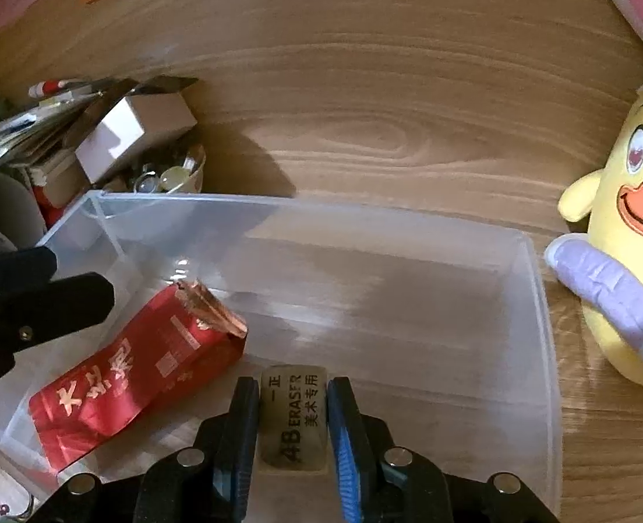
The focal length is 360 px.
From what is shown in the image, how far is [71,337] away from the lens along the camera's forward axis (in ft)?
0.609

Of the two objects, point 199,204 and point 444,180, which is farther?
point 444,180

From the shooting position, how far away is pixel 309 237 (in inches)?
7.08

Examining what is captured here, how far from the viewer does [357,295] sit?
7.93 inches

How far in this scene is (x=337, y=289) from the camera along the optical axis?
0.203 m

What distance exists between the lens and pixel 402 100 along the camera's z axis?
23.2 centimetres

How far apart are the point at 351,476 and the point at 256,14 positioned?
268 mm

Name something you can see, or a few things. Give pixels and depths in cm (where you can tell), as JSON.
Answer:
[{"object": "wooden bench", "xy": [383, 106], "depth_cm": 23.9}, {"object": "clear plastic bin", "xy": [543, 322]}, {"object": "tan eraser", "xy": [293, 420], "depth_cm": 10.9}]

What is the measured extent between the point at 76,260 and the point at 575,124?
0.353m

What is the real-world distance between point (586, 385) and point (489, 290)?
9.3 centimetres

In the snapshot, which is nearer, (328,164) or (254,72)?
(254,72)

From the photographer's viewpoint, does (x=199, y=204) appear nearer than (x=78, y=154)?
Yes

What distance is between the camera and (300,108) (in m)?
0.255

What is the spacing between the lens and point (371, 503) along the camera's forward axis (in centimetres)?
6.3

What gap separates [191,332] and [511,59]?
10.22 inches

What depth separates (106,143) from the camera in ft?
0.716

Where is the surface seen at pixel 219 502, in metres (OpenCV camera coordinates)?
(-0.021, 0.051, 0.062)

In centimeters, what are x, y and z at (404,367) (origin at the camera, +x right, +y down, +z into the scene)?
(4.6, 5.6, 18.5)
